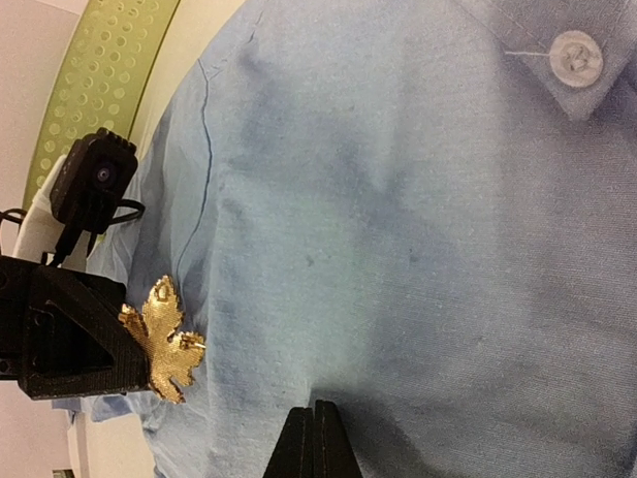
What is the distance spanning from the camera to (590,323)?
5.4 centimetres

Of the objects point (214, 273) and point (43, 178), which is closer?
point (214, 273)

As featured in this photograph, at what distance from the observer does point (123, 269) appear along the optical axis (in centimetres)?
21.4

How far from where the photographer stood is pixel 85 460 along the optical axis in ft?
1.083

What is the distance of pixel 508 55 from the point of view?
6.9 centimetres

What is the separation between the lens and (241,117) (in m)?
0.136

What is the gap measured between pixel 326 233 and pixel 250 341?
4.4cm

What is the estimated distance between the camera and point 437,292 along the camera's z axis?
7.7 centimetres

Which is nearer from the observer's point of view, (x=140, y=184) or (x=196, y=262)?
(x=196, y=262)

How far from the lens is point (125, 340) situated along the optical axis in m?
0.117

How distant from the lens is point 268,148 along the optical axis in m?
0.121

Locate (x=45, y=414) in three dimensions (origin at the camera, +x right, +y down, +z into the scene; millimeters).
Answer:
(-444, 287, 411)

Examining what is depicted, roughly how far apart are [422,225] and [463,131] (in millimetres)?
25

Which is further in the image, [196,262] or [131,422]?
[131,422]

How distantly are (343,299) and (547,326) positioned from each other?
5.2 cm

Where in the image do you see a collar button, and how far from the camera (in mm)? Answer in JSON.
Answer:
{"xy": [576, 57], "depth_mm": 55}

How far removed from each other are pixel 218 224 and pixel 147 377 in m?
0.064

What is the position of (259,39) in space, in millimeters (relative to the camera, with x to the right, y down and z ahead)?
(-25, -86, 136)
